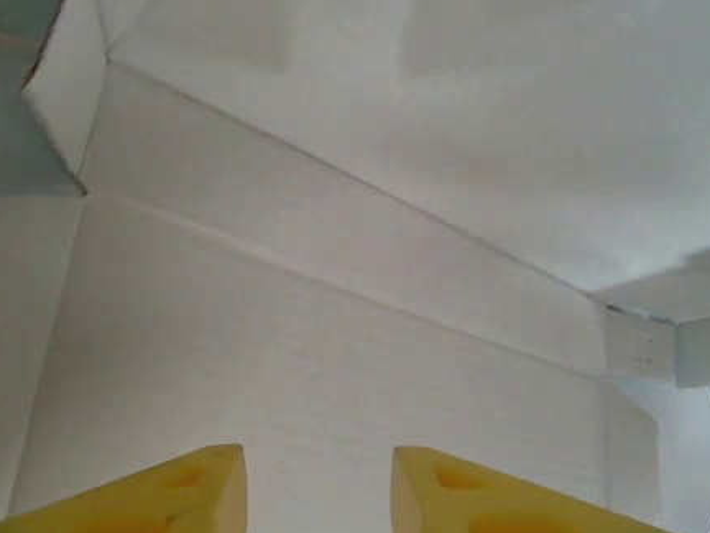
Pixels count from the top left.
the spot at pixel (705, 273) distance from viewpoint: 22 cm
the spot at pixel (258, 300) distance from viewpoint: 14 cm
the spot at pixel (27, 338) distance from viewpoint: 11 cm
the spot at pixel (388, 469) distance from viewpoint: 16 cm
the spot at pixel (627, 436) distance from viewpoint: 25 cm
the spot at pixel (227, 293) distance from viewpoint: 14 cm
